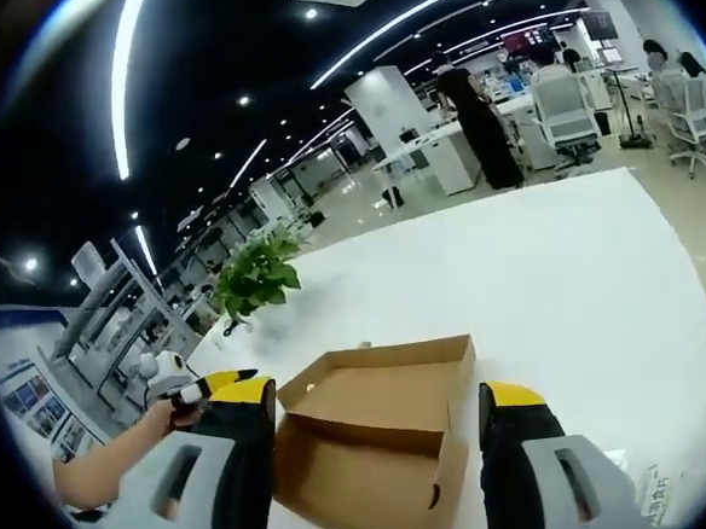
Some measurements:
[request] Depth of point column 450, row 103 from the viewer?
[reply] 78.6 inches
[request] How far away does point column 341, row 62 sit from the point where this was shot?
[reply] 121.6 inches
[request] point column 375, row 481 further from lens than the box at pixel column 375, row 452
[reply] nope
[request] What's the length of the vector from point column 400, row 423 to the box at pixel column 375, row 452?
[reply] 4.4 inches
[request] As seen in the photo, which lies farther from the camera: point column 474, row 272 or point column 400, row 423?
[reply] point column 474, row 272
